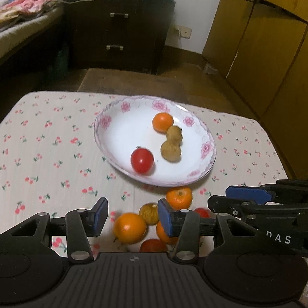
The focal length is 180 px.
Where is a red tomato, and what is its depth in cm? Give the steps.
Pixel: (142, 160)
Edges: (130, 157), (153, 165)
Apparent size = sqrt((153 - 130)^2 + (165 - 157)^2) = 24 px
Physical size: about 3.1 cm
Depth = focal length * physical size / apparent size = 180 * 3.1 / 24 = 23.2 cm
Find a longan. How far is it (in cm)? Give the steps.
Pixel: (150, 214)
Edges: (147, 203), (150, 225)
Apparent size = sqrt((150 - 147)^2 + (225 - 203)^2) = 22 px
Physical size: about 2.5 cm
Depth = focal length * physical size / apparent size = 180 * 2.5 / 22 = 20.5 cm
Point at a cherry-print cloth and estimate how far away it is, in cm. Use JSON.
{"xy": [39, 152], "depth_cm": 23.6}
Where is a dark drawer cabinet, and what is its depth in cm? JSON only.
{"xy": [118, 36], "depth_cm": 79.1}
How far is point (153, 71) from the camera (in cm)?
100.2
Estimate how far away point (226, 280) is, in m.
0.043
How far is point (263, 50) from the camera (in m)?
0.614
